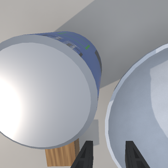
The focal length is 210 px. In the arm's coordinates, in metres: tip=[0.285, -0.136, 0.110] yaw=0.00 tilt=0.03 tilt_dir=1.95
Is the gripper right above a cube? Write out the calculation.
Cube: at (62, 154)
Where the gripper would land: (108, 123)
Error right in the image ≈ -0.050 m
Error up in the image ≈ -0.049 m
Image right, in the arm's axes = (cos(yaw), sin(yaw)) = (cos(0.00), sin(0.00)) = (1.000, 0.000)
Image up, in the arm's axes = (-sin(yaw), cos(yaw)) = (0.000, 1.000)
Move = error right * image right + error up * image up = -0.050 * (1.000, 0.000) + (-0.049) * (0.000, 1.000) = (-0.050, -0.049) m
Target = tip + move = (0.285, -0.136) + (-0.050, -0.049) = (0.235, -0.185) m
Distance to move = sqrt((-0.050)^2 + (-0.049)^2) = 0.070 m
Lined up (within 0.02 m)? 0.070 >= 0.02, so no
